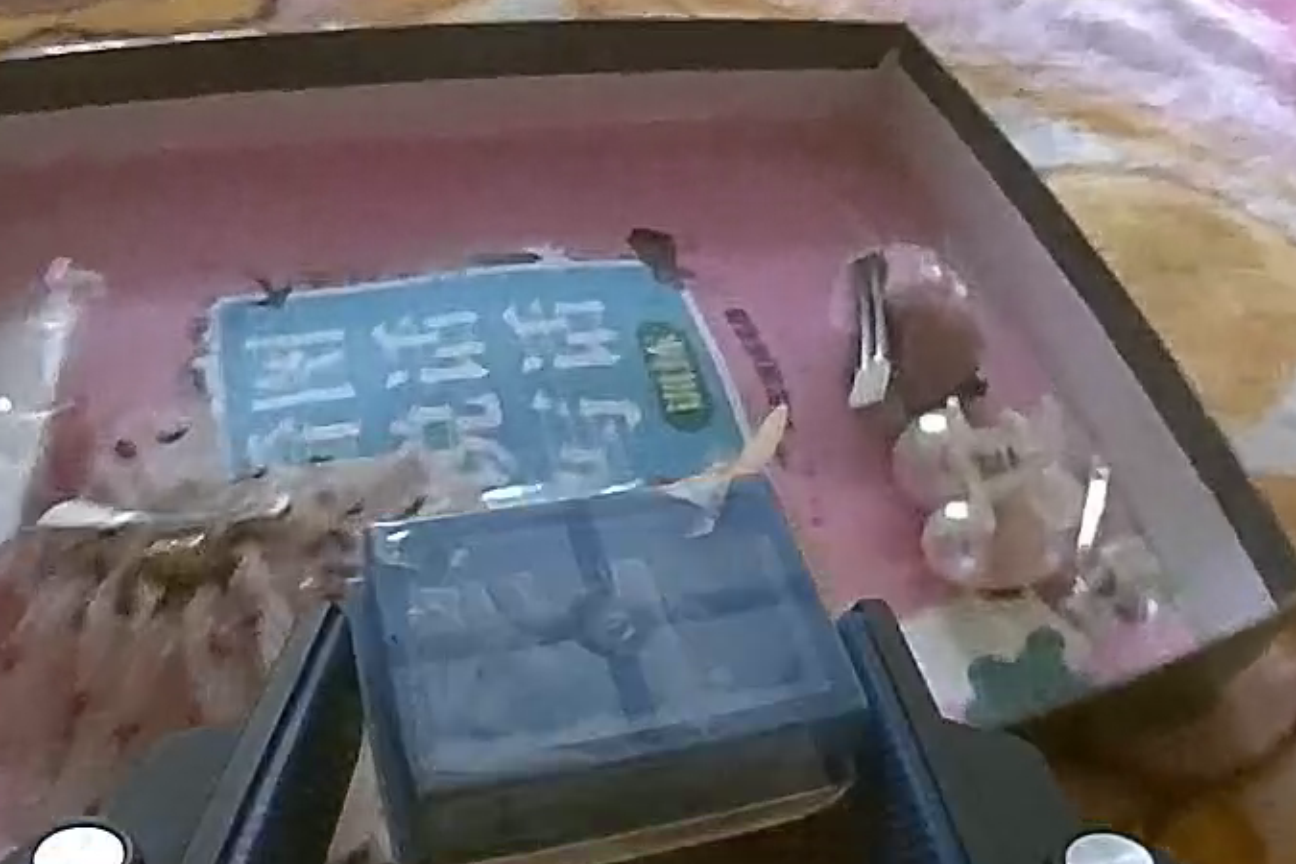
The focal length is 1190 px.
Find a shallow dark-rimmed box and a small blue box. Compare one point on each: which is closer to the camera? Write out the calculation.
Shallow dark-rimmed box: pixel (189, 169), depth ≈ 31.8 cm
Small blue box: pixel (626, 672), depth ≈ 9.8 cm
Depths: 9.8 < 31.8
Closer to the camera: small blue box
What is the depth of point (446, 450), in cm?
26.3
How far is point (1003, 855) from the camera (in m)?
0.078
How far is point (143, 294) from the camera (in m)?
0.286
